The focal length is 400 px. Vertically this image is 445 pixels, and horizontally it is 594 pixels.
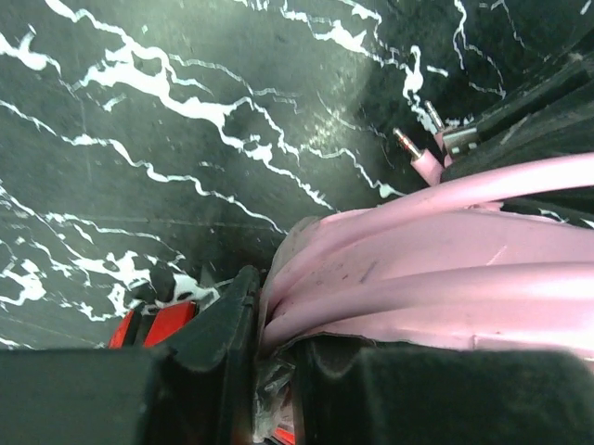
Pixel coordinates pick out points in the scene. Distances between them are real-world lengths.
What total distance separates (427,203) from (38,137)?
176 mm

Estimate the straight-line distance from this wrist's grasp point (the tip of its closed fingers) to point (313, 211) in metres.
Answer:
0.075

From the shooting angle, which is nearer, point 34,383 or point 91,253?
point 34,383

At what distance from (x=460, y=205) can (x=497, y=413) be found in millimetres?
69

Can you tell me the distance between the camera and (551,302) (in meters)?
0.074

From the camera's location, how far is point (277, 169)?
0.204 m

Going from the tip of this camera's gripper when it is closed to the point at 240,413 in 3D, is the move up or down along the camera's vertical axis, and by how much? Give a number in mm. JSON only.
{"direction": "down", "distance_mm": 20}

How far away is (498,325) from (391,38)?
0.506 feet

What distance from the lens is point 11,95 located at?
17.1cm

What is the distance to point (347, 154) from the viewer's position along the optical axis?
20.7 cm

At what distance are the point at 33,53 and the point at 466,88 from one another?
0.656ft

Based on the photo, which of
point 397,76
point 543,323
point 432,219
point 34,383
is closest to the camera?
point 34,383

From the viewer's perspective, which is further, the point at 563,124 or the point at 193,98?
the point at 193,98

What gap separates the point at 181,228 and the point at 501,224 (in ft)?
0.525

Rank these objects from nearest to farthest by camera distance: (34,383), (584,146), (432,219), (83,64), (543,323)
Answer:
(34,383)
(543,323)
(432,219)
(584,146)
(83,64)

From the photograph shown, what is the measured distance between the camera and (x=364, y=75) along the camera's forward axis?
0.630ft

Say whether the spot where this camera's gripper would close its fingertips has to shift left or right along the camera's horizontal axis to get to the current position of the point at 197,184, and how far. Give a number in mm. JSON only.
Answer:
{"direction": "left", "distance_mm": 41}

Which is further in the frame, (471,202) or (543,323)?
(471,202)

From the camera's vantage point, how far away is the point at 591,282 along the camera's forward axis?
0.076m

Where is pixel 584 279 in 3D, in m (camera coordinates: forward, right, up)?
(0.076, 0.053, -0.011)

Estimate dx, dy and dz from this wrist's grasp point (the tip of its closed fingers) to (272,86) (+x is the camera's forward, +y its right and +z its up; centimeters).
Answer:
(3.8, -0.2, 8.3)

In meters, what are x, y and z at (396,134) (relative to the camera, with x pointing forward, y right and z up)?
(0.204, 0.050, 0.044)

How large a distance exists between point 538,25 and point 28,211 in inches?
10.42

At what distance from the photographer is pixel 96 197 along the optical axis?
0.642 ft

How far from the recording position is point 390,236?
94 mm

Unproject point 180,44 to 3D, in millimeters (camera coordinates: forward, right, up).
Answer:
(174, -51, 78)

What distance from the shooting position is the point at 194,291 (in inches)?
8.91
